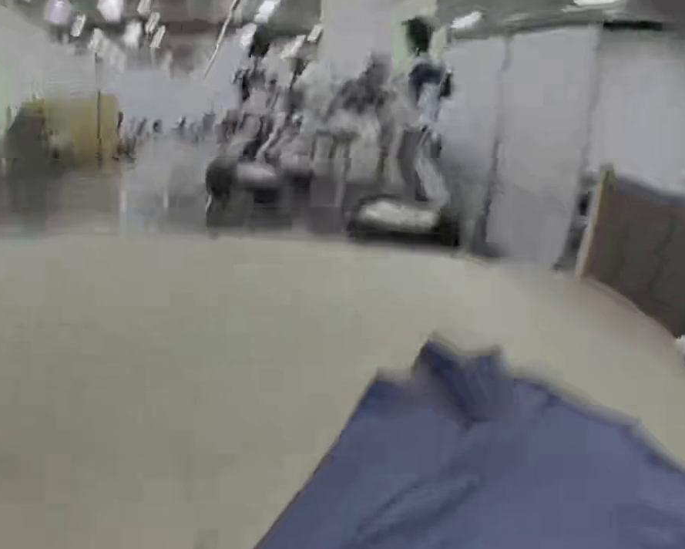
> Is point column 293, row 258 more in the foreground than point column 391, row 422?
no
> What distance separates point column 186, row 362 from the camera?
50.2 cm
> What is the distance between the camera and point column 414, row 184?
290.5 cm
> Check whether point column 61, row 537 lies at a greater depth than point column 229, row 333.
no
